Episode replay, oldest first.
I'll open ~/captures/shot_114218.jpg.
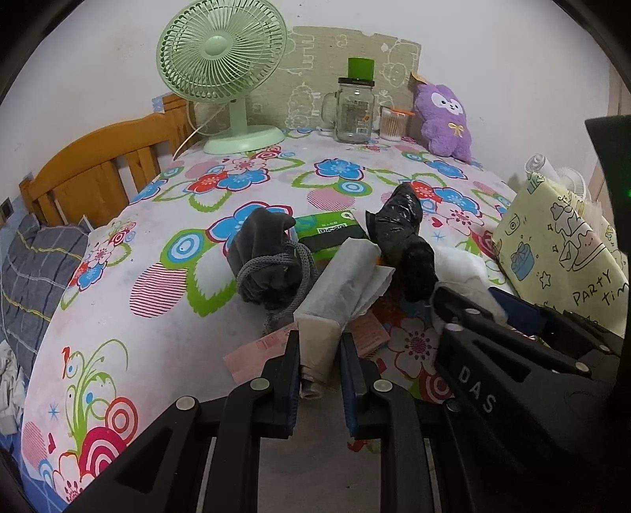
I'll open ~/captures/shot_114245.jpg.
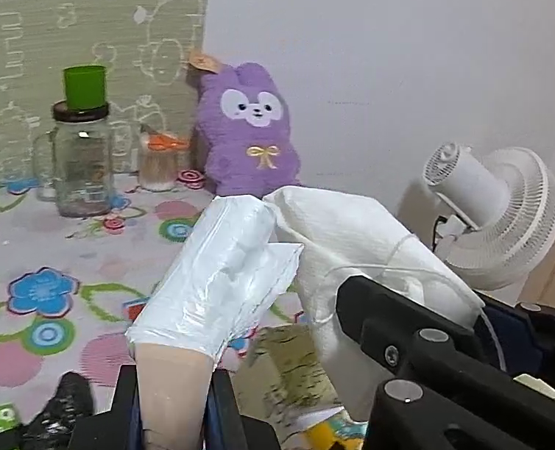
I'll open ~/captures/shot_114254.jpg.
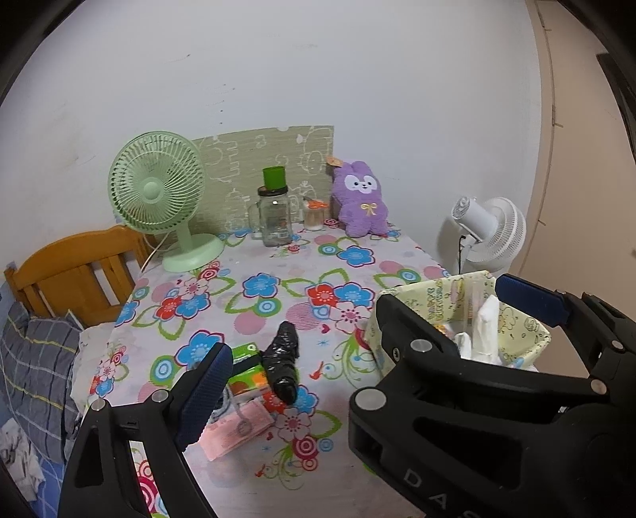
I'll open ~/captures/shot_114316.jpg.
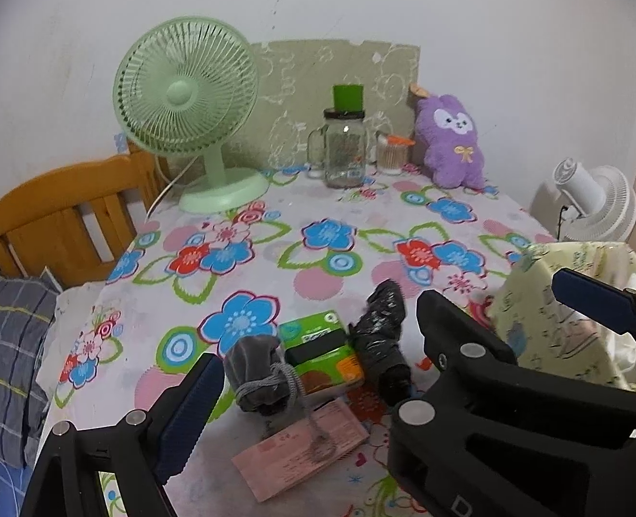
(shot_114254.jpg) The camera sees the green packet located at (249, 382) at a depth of 0.261 m.
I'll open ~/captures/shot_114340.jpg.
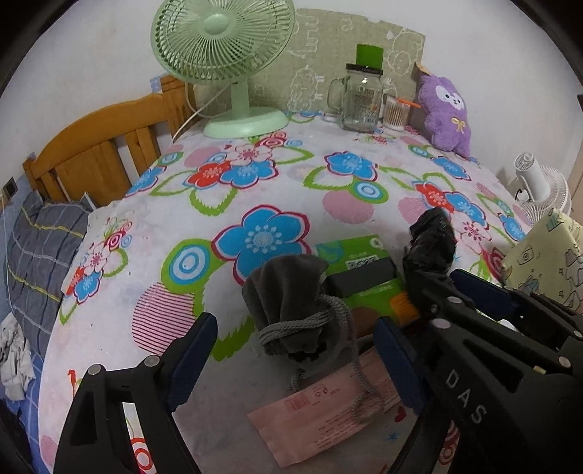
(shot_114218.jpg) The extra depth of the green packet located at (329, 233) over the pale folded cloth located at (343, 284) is 0.054 m.
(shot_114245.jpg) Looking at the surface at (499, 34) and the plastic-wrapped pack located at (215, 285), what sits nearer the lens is the plastic-wrapped pack located at (215, 285).
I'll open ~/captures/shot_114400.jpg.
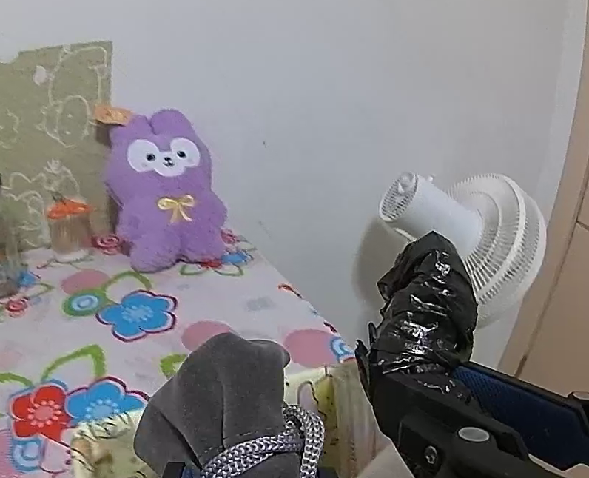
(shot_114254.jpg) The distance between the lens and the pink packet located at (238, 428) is 0.223 m.
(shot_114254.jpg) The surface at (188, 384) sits 0.079 m from the camera.
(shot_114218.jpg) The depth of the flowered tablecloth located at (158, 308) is 0.153 m.
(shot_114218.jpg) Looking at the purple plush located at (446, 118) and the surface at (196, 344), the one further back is the purple plush located at (446, 118).
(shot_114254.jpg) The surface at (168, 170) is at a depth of 0.349 m.
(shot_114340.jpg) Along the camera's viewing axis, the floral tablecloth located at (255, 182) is 0.248 m out.
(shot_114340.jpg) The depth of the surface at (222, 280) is 0.163 m.
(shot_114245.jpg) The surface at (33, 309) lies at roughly 0.372 m from the camera.
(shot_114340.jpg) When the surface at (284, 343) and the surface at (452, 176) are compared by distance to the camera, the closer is the surface at (284, 343).
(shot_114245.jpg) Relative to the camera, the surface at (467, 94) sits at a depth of 0.877 m.
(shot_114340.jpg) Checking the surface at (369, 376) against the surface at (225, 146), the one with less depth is the surface at (369, 376).
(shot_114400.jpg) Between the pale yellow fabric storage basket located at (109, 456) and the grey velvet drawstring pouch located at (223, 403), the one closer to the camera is the grey velvet drawstring pouch.
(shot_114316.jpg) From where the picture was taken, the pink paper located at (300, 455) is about 0.167 m away.
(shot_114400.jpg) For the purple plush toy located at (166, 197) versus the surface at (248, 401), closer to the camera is the surface at (248, 401).
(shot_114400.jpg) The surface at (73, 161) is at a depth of 0.572 m.
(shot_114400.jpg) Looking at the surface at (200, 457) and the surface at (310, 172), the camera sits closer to the surface at (200, 457).
